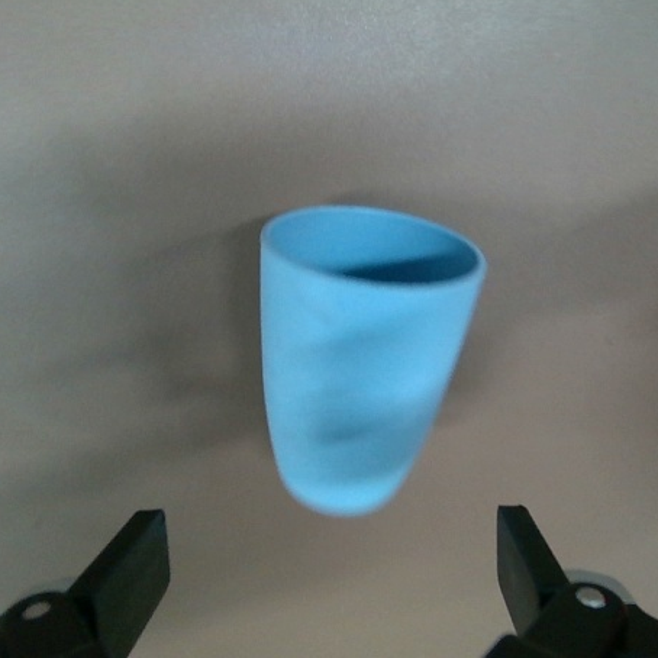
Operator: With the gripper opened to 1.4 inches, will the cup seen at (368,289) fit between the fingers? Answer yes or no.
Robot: No
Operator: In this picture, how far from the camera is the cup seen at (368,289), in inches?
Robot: Around 6 inches
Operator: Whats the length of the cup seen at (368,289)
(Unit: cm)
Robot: Around 12 centimeters
